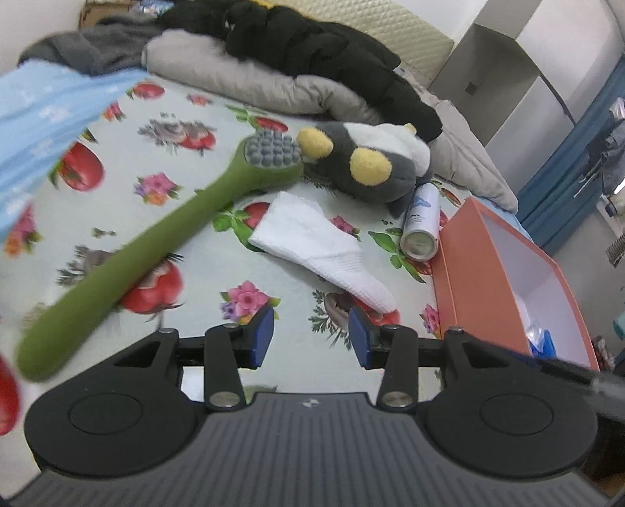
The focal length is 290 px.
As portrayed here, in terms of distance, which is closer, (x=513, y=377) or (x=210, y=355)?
(x=513, y=377)

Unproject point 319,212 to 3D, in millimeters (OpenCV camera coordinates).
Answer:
(10, -45, 404)

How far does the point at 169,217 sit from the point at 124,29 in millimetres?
732

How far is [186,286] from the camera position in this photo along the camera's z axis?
253mm

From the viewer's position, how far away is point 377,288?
1.081ft

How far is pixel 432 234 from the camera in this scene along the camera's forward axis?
407 mm

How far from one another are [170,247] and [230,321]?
0.301 feet

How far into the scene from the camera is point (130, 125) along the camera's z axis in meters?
0.35

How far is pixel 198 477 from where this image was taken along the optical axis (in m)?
0.04

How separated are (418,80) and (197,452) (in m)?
2.22

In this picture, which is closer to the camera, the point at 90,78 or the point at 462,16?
the point at 90,78

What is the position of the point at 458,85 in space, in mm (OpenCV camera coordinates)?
(1115, -1221, 1782)

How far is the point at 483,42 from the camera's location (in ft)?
4.84

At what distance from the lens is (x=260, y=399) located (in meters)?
0.06

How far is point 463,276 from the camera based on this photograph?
36.3cm

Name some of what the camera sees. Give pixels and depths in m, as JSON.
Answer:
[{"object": "orange box", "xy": [480, 273], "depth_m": 0.331}, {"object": "white sock", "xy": [320, 241], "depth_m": 0.340}, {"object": "white spray can", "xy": [422, 222], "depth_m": 0.425}, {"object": "green long-handled brush", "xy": [156, 241], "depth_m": 0.242}]

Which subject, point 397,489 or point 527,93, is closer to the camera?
point 397,489

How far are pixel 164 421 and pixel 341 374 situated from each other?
239 mm
